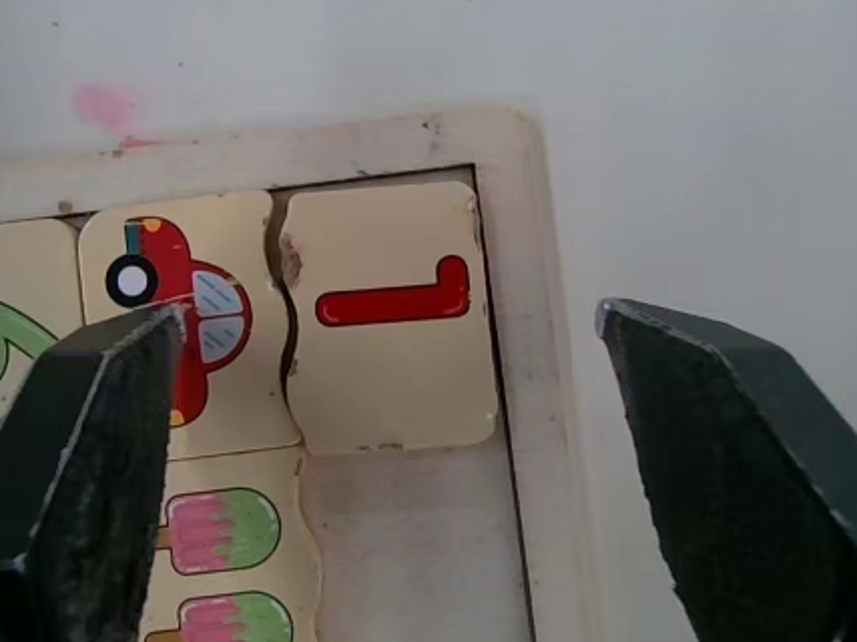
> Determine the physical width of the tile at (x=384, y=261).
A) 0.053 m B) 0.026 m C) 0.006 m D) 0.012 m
B) 0.026 m
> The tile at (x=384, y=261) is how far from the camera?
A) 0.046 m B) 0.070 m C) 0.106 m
C) 0.106 m
